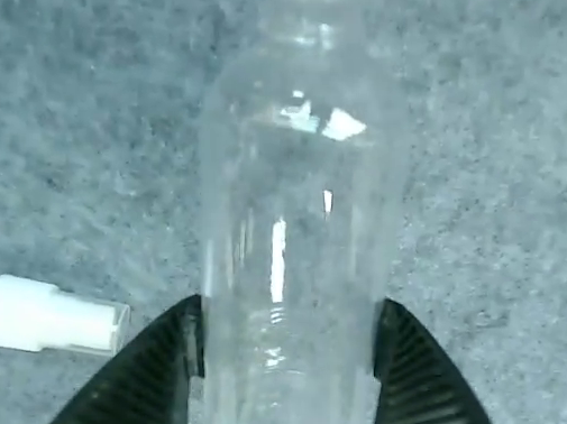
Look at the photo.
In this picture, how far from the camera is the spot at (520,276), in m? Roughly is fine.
0.17 m
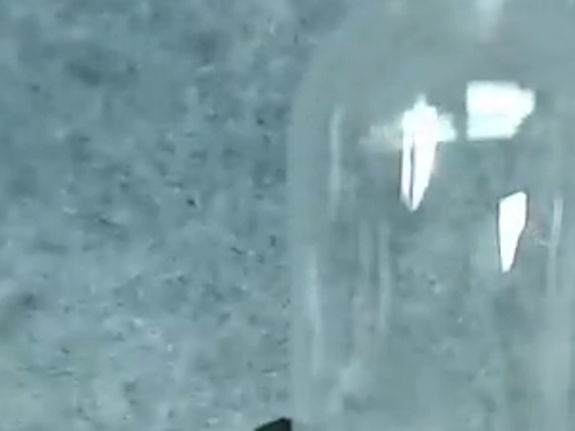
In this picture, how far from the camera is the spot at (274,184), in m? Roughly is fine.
0.16 m
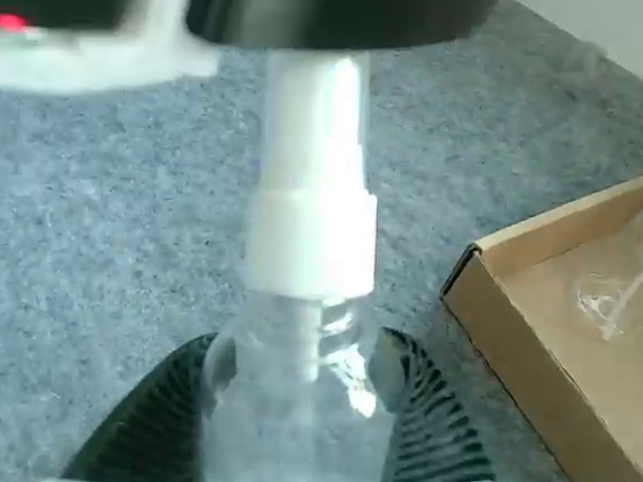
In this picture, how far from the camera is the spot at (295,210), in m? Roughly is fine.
0.09 m
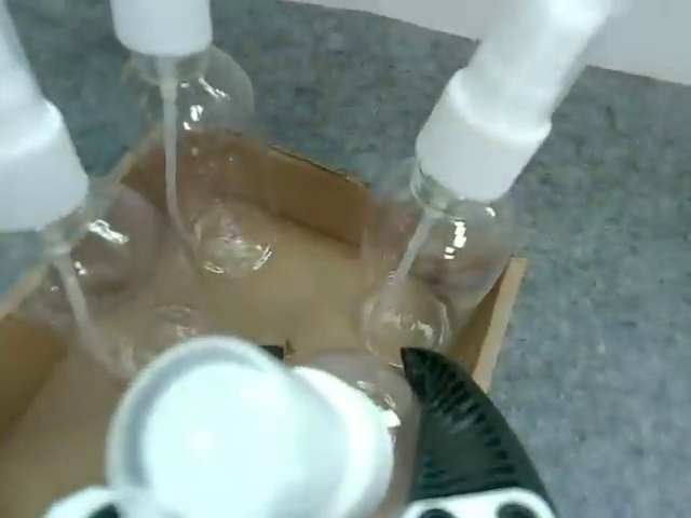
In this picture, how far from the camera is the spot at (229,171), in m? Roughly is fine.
0.16 m
